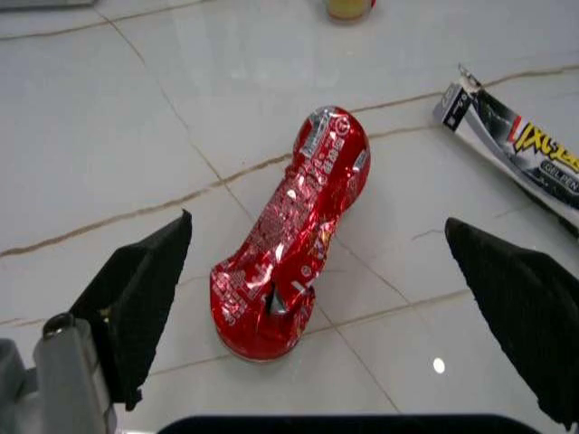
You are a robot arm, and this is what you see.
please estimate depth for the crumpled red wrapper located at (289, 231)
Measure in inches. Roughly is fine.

around 6 inches

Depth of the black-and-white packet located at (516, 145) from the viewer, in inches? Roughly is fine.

around 8 inches

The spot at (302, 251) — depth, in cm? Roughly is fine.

around 16 centimeters

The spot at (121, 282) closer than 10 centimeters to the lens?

yes

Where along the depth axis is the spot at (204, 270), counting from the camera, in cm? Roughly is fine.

around 20 centimeters

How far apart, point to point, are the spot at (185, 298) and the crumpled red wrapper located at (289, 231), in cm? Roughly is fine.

around 8 centimeters

